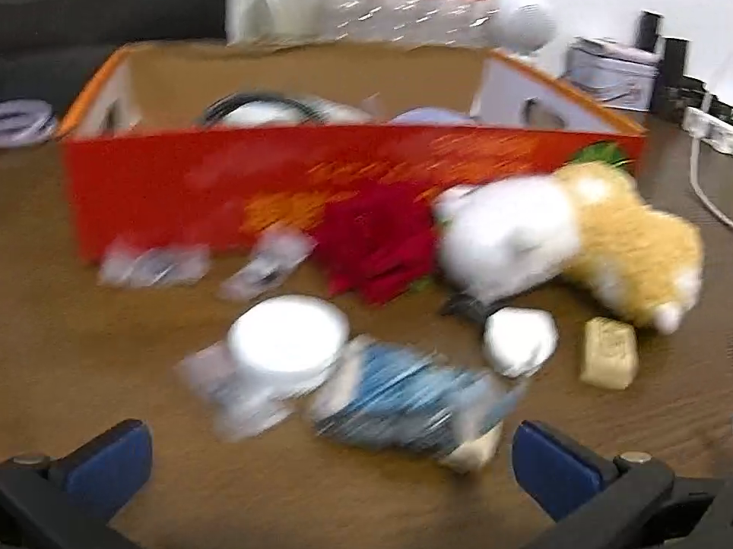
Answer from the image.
Input: Would the white-and-tan plush dog have to move leftward in the picture to reach its centre?
Output: Yes
Input: A gripper sweeps horizontally across the image from the left edge to the right edge. Which does it pass first, the white-and-tan plush dog or the blue packet at column 405, row 399?
Output: The blue packet
Input: If paper is unrolled rightward across the image from beyond both, which of the white-lidded jar or the blue packet at column 405, row 399 vanishes under it first?
Output: The white-lidded jar
